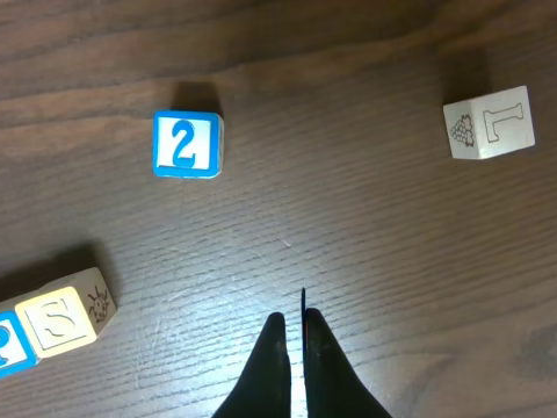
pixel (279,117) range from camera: 20 cm
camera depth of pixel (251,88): 20 cm
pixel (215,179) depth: 21 cm
